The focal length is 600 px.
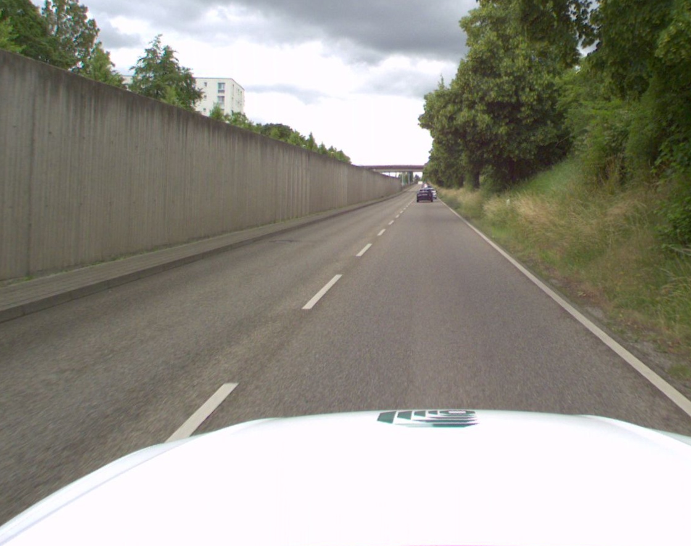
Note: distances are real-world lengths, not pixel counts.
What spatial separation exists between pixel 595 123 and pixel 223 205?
453 inches

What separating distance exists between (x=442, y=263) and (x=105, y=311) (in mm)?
6272

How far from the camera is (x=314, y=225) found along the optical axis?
25.5m

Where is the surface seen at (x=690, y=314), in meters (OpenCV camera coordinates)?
(3.40, 0.42, 5.61)

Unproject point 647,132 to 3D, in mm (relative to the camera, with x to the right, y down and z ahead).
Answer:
(6441, -2903, 11743)

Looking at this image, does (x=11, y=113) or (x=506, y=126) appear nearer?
(x=11, y=113)

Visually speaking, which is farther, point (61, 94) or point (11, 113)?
point (61, 94)

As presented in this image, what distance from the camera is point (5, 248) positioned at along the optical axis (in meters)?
9.27

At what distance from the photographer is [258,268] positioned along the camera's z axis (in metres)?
12.0

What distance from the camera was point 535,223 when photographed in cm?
1513

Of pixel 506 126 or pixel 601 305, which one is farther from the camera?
pixel 506 126

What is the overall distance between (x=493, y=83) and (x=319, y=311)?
814 inches

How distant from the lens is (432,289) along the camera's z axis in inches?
355

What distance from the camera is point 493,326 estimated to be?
21.6 ft

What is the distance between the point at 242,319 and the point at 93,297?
301 cm

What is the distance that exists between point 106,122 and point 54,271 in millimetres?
2957

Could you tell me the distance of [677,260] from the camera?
25.4 feet

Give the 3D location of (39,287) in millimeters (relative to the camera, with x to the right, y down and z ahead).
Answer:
(-4278, 130, 9292)

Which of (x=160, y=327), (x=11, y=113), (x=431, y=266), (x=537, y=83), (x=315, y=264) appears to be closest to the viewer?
(x=160, y=327)

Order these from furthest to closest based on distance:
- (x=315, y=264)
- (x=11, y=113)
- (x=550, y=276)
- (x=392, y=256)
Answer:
(x=392, y=256) → (x=315, y=264) → (x=550, y=276) → (x=11, y=113)

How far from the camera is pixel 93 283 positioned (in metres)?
9.80

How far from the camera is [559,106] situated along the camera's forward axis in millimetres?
23850

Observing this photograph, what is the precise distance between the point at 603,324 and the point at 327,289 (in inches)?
167
